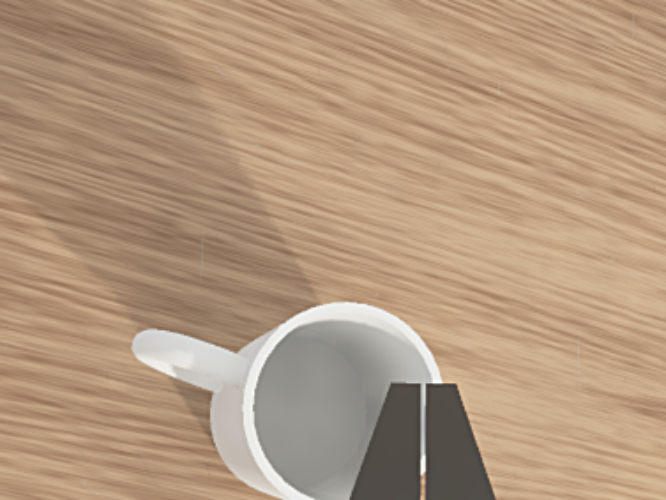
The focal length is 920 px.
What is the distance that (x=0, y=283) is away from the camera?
36.9cm

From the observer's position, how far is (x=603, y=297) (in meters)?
0.429

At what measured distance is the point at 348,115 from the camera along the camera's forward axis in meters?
0.416

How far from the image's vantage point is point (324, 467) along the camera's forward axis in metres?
0.380

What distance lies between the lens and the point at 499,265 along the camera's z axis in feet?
1.377

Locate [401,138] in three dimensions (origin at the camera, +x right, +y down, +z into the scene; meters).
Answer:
(0.032, -0.051, 0.420)

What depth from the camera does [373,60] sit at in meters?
0.424

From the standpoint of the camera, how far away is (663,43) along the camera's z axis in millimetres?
465

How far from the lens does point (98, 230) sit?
38.1cm

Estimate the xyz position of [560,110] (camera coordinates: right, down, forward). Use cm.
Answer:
(11.2, -6.9, 44.3)
